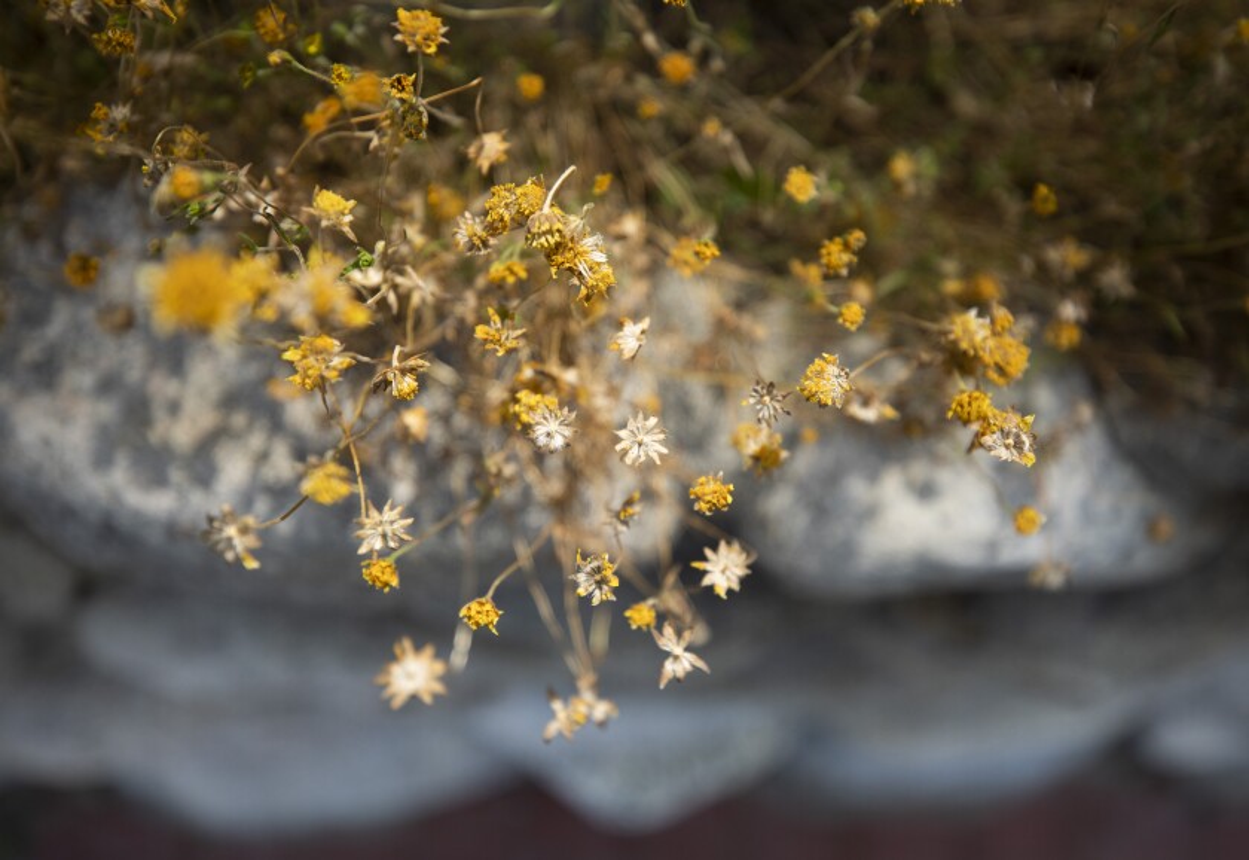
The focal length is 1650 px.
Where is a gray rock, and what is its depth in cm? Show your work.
Position in the image: (970, 509)
Edges: (742, 522), (1233, 514)
Apparent span = √((1233 - 742)² + (522 - 514)²) = 491 px
Real span ≈ 25.0 cm
Distance = focal length · real span / apparent span = 1650 · 25.0 / 491 = 84.0 cm
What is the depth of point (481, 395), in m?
0.742
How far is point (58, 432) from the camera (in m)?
0.796
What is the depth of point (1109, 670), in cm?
101.3
